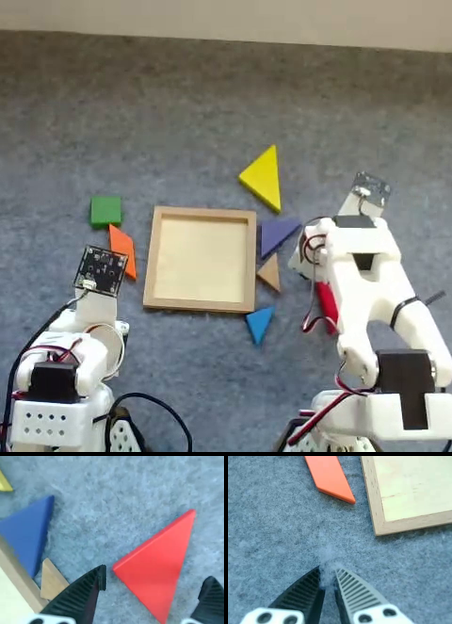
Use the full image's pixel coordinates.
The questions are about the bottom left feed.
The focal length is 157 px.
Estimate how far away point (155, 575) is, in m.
0.114
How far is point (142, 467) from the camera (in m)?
0.100
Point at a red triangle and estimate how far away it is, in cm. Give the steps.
Pixel: (157, 564)
Edge pixels: (129, 553), (181, 567)
Size in the image = √((181 − 129)² + (567 − 553)²) = 54 px
True size ≈ 3.8 cm
Distance from the camera = focal length × true size / size in the image = 157 × 3.8 / 54 = 11.0 cm
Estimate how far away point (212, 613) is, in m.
0.077
